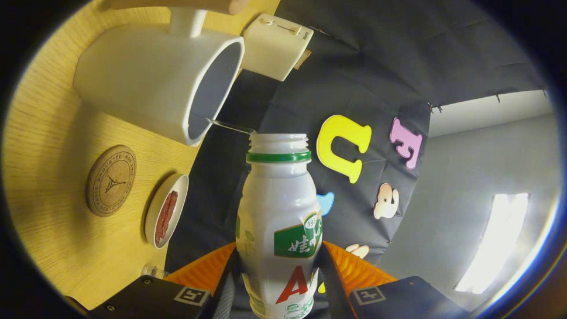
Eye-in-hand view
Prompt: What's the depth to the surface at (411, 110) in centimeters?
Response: 128.3

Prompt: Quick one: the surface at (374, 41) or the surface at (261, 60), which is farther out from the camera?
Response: surface at (374, 41)

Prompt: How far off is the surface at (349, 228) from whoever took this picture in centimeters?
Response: 100.5

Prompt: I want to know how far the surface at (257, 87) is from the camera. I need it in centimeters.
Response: 88.2

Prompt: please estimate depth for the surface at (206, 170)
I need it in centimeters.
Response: 79.0

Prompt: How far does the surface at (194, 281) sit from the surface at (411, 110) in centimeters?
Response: 172.8

